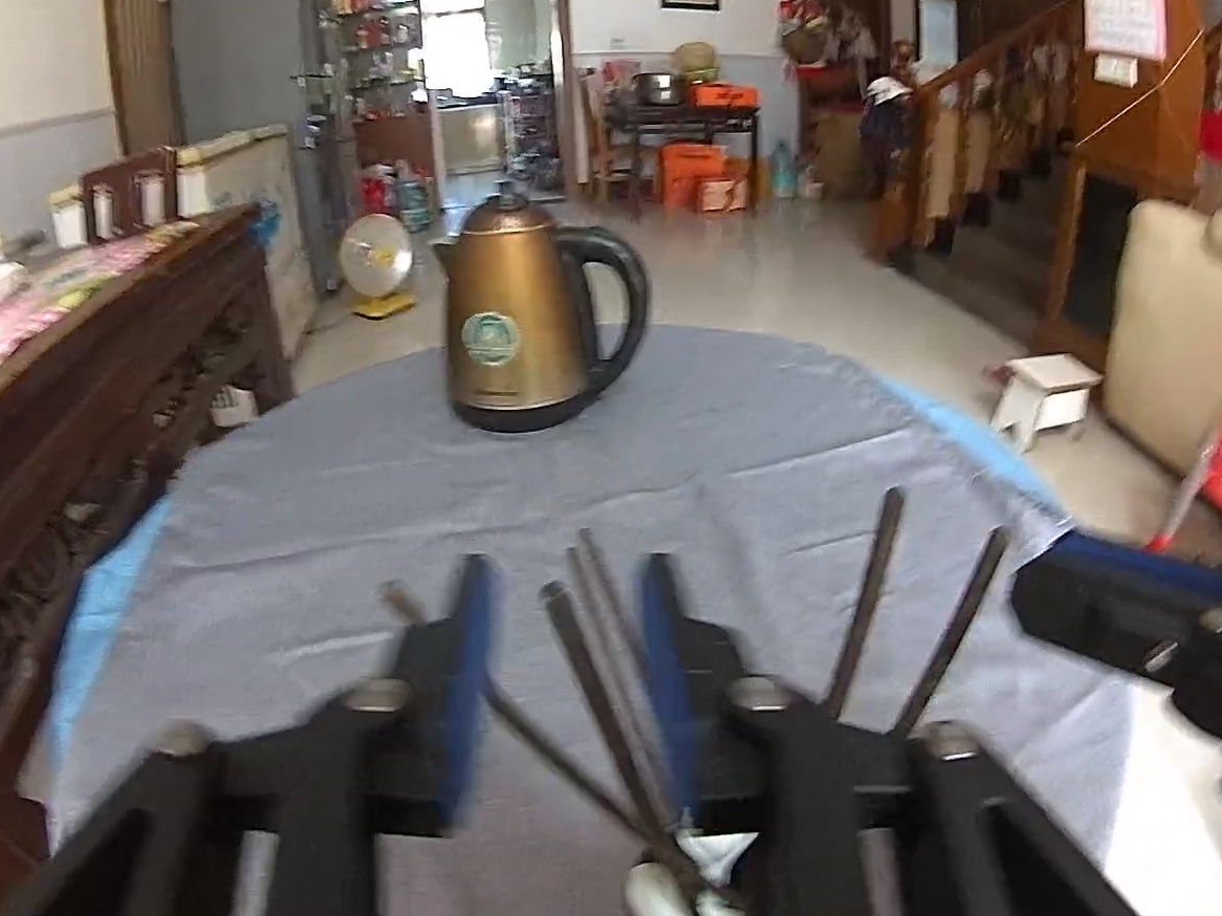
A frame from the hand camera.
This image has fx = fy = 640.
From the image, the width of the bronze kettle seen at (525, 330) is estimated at 20.3 centimeters.
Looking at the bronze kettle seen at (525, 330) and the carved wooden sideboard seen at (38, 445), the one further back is the bronze kettle.
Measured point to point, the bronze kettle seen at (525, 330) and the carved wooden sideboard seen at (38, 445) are 45.6 centimeters apart.
